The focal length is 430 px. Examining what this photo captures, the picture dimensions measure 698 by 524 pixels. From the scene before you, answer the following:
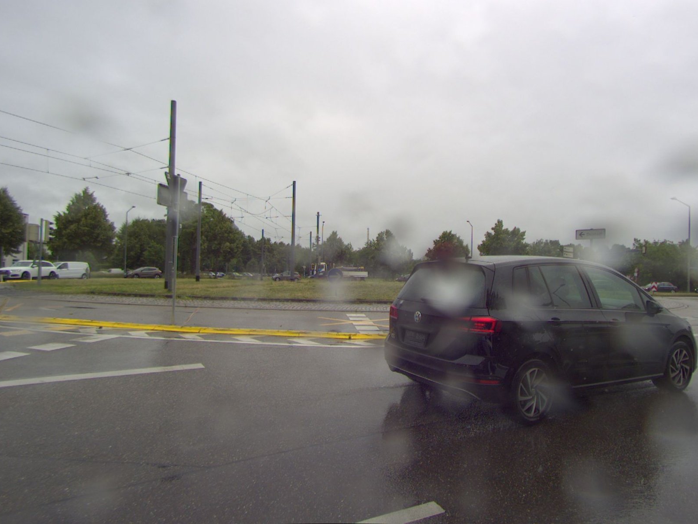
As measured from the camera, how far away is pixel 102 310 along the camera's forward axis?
36.5ft

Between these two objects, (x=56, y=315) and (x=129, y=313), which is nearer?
(x=56, y=315)

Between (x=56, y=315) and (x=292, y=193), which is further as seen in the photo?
(x=292, y=193)

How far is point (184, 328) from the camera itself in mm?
8446

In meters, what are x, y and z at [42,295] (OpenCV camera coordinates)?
(-10.36, 1.10, 14.34)

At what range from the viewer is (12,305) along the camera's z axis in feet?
38.4

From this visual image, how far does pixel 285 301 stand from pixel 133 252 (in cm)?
6687

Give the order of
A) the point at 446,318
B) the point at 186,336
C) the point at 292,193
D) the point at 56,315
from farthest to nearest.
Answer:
the point at 292,193 → the point at 56,315 → the point at 186,336 → the point at 446,318

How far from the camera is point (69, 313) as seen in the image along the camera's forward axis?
997cm

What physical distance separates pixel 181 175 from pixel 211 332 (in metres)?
3.67

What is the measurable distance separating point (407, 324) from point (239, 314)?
772 centimetres

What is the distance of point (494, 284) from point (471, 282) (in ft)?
1.00

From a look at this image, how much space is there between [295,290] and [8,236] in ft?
205

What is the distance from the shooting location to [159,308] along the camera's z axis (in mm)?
11480

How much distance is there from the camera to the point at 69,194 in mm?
58181

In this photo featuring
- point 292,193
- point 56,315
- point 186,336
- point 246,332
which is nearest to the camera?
point 186,336

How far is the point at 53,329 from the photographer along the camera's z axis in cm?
786

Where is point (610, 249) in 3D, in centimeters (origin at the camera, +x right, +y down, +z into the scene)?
(1217, -56, 2020)

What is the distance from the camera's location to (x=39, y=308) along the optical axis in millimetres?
10786

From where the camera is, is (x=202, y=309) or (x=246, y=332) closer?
(x=246, y=332)

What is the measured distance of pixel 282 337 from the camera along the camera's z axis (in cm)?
823

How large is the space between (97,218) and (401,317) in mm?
64437

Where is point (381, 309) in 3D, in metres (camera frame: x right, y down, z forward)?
(0.32, 0.46, 4.28)
